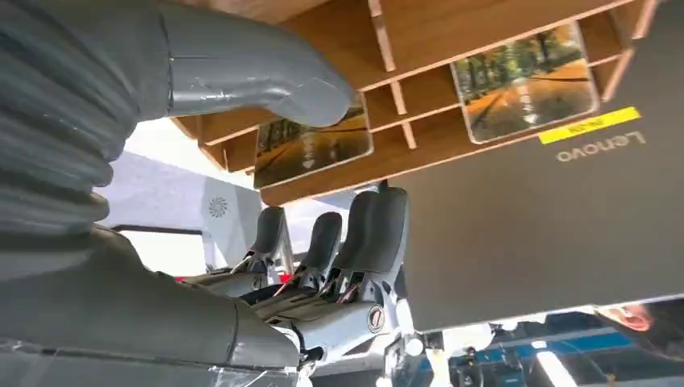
Guess how far the surface at <559, 77> is from the lens. I need it in centimetres. Round it. Answer: 15 centimetres
Is the surface at <588, 97> more than 6 centimetres from where the picture was taken? Reply YES or NO. Answer: YES
Quick one: depth of the surface at <589, 93>? I need it in centimetres. Round it. Answer: 15 centimetres
